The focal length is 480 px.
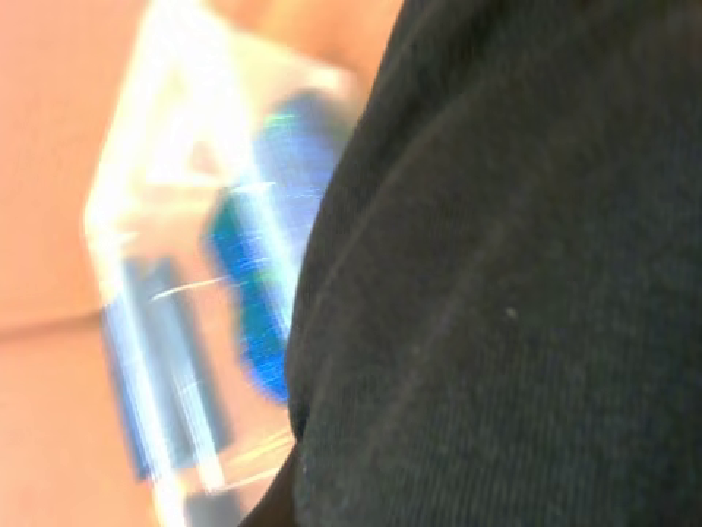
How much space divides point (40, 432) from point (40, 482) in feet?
0.278

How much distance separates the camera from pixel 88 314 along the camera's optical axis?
996 mm

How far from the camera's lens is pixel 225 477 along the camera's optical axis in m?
0.418

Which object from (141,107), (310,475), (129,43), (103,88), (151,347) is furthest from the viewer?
(103,88)

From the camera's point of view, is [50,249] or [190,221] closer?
[190,221]

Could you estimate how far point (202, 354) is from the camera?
17.91 inches

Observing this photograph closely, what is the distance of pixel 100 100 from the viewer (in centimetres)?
52.0

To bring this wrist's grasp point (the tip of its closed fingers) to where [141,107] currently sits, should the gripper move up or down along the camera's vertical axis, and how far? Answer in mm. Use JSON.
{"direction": "up", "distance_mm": 155}

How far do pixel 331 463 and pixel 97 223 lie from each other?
1.577 ft

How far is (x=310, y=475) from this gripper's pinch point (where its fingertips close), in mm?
31

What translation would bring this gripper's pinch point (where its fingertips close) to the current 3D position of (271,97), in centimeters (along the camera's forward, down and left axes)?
(19.3, -13.4, 5.2)

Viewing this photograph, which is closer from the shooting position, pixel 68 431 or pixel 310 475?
pixel 310 475

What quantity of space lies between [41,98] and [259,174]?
372mm

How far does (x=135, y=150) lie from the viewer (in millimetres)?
399

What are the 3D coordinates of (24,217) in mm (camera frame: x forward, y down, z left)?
(644, -61, 429)

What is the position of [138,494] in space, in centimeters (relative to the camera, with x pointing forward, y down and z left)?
(95.1, 45.3, 41.6)

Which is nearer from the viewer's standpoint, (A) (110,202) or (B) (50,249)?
(A) (110,202)

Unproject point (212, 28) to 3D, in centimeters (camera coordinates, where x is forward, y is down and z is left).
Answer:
(28.3, -13.9, 8.1)

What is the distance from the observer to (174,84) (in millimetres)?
350

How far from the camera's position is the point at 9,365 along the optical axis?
88.9 cm

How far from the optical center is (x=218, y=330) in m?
0.473

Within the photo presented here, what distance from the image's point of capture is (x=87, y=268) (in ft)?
2.707

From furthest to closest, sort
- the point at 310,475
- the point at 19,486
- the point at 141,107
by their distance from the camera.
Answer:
1. the point at 19,486
2. the point at 141,107
3. the point at 310,475

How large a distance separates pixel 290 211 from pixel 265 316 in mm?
199

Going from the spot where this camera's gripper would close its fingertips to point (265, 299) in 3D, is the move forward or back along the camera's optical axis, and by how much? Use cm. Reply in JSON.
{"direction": "forward", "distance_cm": 33.8}

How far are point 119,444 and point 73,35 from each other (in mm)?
800

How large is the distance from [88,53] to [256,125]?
305 mm
